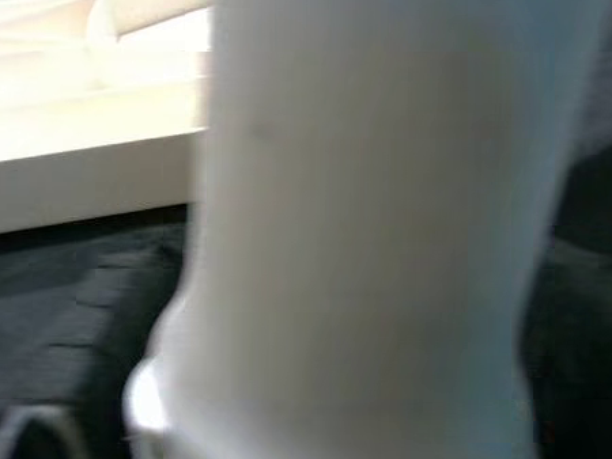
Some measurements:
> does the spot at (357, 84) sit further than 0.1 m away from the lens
no
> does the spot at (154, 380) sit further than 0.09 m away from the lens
no
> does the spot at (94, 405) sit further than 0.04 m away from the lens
yes
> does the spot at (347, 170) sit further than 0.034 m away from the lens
yes
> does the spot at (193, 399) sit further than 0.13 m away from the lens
no
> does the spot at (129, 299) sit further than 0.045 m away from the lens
yes
